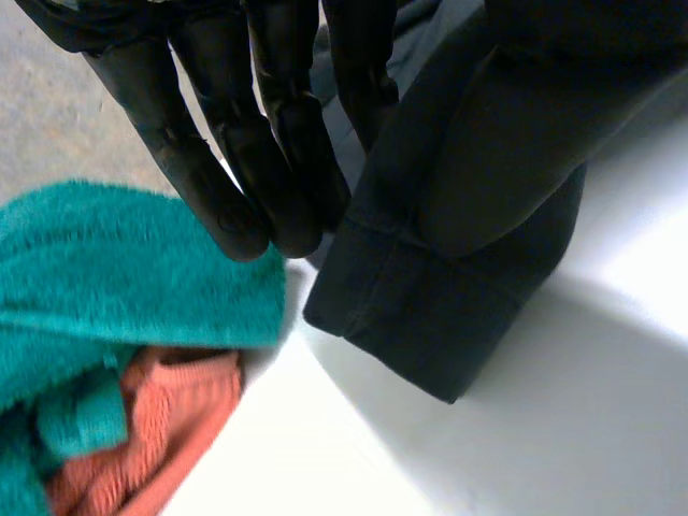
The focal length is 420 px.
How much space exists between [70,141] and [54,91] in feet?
0.188

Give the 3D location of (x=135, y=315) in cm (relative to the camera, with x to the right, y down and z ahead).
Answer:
(-9.0, 2.3, 18.1)

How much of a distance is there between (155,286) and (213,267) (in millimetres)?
27

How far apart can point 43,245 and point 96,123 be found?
41.8 cm

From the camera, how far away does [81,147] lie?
1.726 ft

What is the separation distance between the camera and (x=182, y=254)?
0.647 feet

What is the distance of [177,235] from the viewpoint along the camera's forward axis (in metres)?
0.200

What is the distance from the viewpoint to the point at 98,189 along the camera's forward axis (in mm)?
212

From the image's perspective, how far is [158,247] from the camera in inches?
7.74

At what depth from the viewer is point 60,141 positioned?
1.686 ft

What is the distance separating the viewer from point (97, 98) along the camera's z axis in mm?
518

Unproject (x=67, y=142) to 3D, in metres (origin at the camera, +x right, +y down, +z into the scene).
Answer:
(-0.344, -0.148, 0.518)

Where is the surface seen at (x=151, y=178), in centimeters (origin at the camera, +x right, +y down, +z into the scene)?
(-26.6, -11.3, 57.5)

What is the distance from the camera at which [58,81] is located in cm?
49.5

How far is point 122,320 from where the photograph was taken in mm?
179
